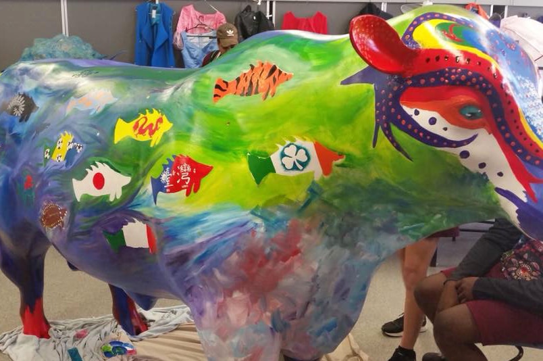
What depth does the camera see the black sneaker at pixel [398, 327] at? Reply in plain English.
About 444 centimetres.
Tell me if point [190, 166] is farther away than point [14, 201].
no
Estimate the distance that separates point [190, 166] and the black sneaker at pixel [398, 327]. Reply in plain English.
Close to 243 centimetres.
